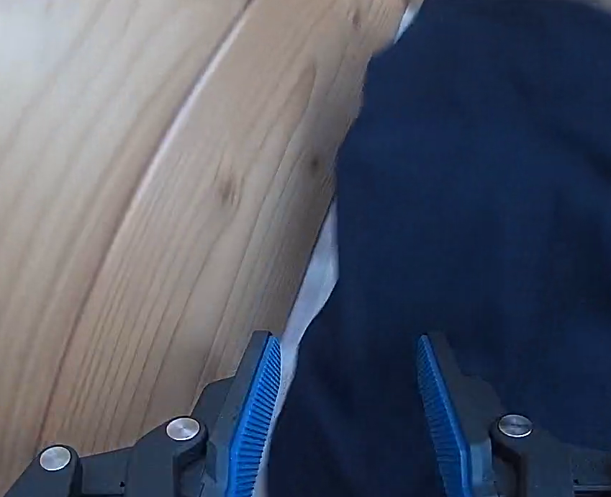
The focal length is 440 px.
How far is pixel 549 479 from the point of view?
5.6cm

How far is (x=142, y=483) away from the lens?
0.208 feet

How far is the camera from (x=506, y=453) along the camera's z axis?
0.214 ft

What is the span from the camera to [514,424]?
7.0 cm

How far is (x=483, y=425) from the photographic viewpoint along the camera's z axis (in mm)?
74

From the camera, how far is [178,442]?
0.074 meters
